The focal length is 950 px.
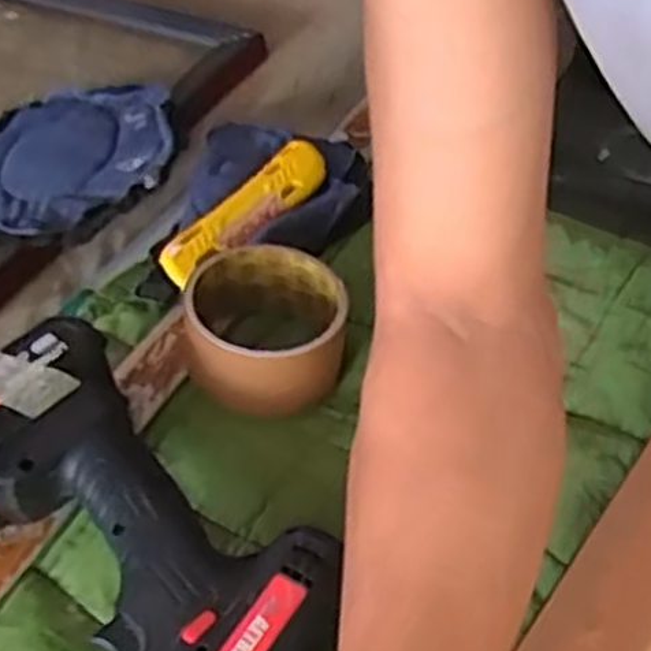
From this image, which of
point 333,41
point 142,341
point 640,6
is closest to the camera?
point 640,6

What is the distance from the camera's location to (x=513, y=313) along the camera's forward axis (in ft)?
1.164

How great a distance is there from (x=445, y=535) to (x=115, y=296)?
0.342 metres

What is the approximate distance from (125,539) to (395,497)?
158 mm

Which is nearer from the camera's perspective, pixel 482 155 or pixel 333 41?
pixel 482 155

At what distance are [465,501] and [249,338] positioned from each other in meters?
0.273

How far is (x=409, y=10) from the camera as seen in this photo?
283 mm

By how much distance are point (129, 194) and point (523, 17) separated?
1.212ft

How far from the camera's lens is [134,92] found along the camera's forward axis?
27.15 inches

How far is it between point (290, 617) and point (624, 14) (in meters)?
0.268

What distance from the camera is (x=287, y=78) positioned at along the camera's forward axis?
29.71 inches

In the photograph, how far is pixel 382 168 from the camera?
32.9 cm

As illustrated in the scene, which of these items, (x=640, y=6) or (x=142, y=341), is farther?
(x=142, y=341)

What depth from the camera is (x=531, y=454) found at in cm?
33.7

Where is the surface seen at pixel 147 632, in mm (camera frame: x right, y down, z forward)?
(-74, 130, 409)

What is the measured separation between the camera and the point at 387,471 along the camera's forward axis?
33.6 cm

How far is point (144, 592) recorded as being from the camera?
41.9 cm

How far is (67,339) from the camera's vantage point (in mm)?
471

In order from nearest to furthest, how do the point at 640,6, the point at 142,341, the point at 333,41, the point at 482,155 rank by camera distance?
the point at 640,6
the point at 482,155
the point at 142,341
the point at 333,41

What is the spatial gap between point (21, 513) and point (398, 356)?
0.211 metres

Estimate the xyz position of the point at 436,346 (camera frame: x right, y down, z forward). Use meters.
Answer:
(0.041, 0.008, 0.346)

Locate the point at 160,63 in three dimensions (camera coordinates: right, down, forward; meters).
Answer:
(-0.118, -0.194, 0.758)

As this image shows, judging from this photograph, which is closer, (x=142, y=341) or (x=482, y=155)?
(x=482, y=155)
